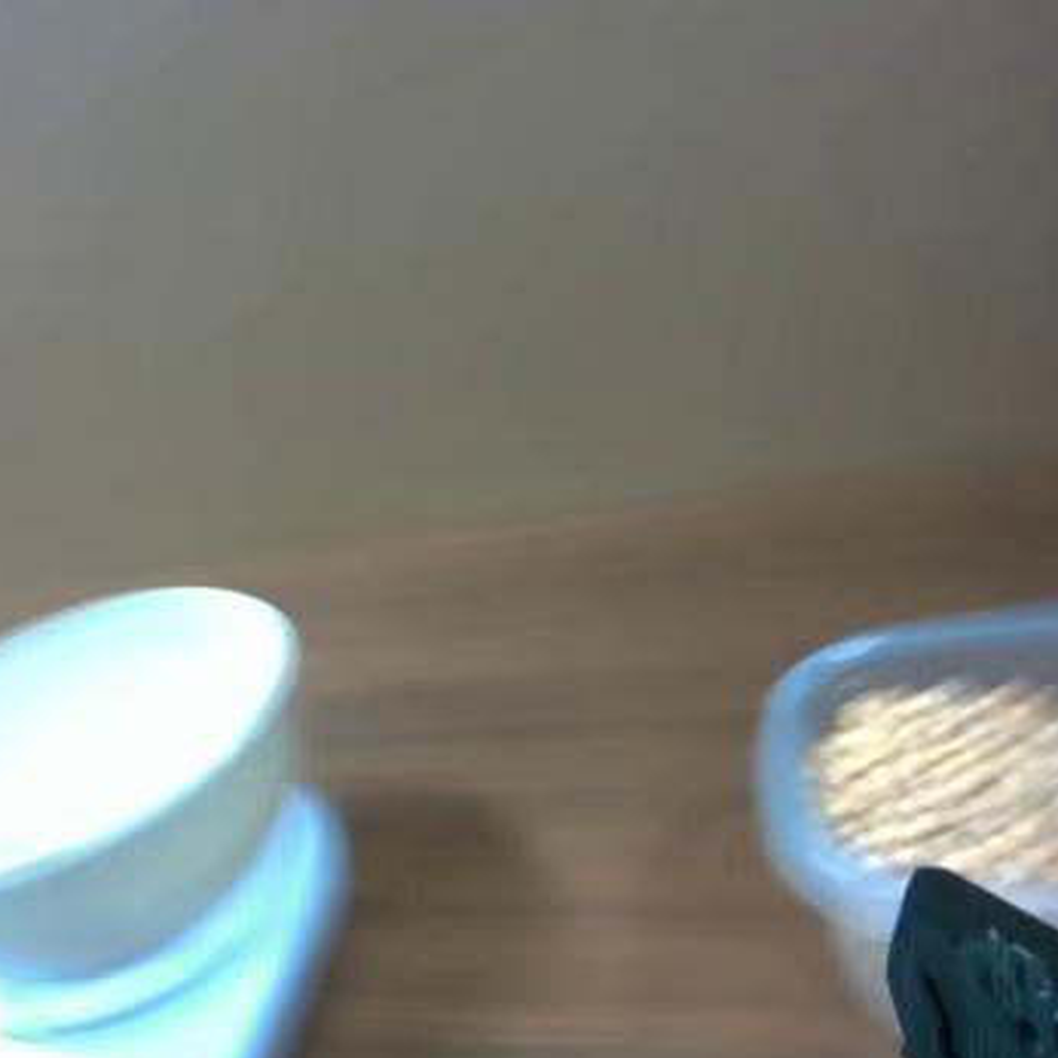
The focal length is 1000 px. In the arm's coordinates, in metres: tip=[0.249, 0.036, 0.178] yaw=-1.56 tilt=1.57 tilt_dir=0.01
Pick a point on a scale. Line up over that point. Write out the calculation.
Scale: at (172, 1028)
Spot straight below the gripper: below the image
Error right in the image ~ -0.123 m
Error up in the image ~ 0.147 m
Image right, in the arm's axes = (cos(yaw), sin(yaw)) = (cos(-1.56), sin(-1.56)) = (0.011, -1.000)
Image up, in the arm's axes = (-sin(yaw), cos(yaw)) = (1.000, 0.011)
Move = error right * image right + error up * image up = -0.123 * (0.011, -1.000) + 0.147 * (1.000, 0.011) = (0.146, 0.125) m
Goal = tip + move = (0.249, 0.036) + (0.146, 0.125) = (0.395, 0.161) m
Distance to move = sqrt(0.146**2 + 0.125**2) = 0.192 m
Lined up before the move (within 0.02 m)? 0.192 >= 0.02, so no
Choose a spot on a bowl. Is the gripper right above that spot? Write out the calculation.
Bowl: at (77, 762)
Spot straight below the gripper: below the image
Error right in the image ~ -0.187 m
Error up in the image ~ 0.272 m
Image right, in the arm's axes = (cos(yaw), sin(yaw)) = (cos(-1.56), sin(-1.56)) = (0.011, -1.000)
Image up, in the arm's axes = (-sin(yaw), cos(yaw)) = (1.000, 0.011)
Move = error right * image right + error up * image up = -0.187 * (0.011, -1.000) + 0.272 * (1.000, 0.011) = (0.270, 0.190) m
Goal = tip + move = (0.249, 0.036) + (0.270, 0.190) = (0.519, 0.226) m
Distance to move = sqrt(0.270**2 + 0.190**2) = 0.330 m
Lined up (within 0.02 m)? 0.330 >= 0.02, so no
